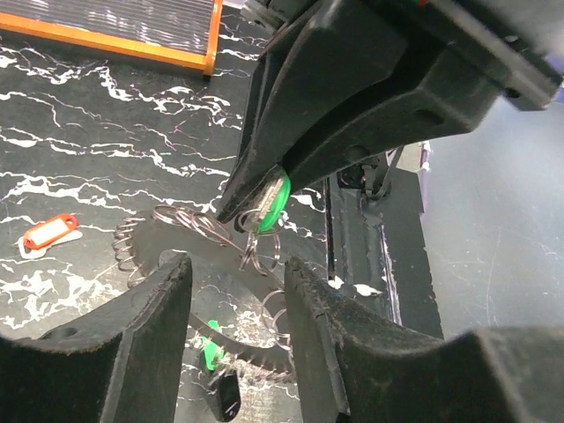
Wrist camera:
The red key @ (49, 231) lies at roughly 33cm from the camera.
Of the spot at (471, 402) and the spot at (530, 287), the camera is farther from the spot at (530, 287).
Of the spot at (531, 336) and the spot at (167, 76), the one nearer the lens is the spot at (531, 336).
